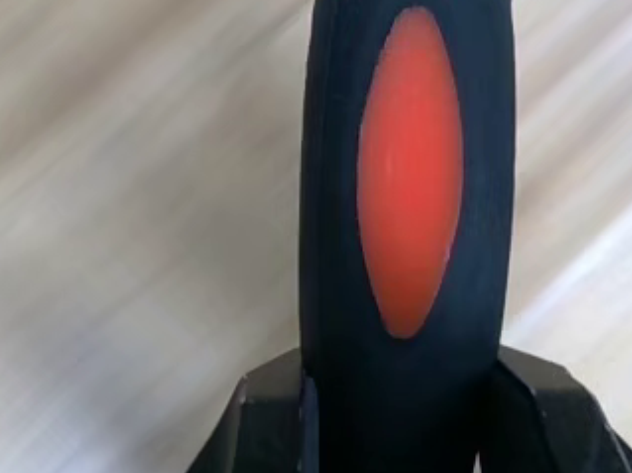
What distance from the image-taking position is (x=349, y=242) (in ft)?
0.284

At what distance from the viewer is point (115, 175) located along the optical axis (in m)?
0.149

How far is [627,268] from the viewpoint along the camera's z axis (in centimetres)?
15.3

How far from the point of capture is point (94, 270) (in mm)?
144

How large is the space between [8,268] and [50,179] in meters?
0.018

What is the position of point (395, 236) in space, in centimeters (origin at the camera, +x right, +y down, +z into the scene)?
(0.9, 0.0, 8.5)

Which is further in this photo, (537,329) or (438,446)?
(537,329)

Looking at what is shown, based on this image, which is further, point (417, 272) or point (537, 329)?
point (537, 329)

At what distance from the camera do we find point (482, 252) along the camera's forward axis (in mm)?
86

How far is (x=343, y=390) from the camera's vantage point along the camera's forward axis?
0.087 metres

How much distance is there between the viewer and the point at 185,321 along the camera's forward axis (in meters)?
0.143

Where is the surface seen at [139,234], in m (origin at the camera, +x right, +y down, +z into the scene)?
(-0.033, 0.000, 0.146)

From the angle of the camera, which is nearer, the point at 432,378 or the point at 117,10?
the point at 432,378

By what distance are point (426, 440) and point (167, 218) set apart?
0.256 feet

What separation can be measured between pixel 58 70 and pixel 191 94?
0.083 ft

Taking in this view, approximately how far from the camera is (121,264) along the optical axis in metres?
0.145

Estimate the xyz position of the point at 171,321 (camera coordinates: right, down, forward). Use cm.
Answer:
(-2.7, 1.6, 14.3)

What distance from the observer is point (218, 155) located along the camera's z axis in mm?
151

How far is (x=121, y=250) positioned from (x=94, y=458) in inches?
1.51
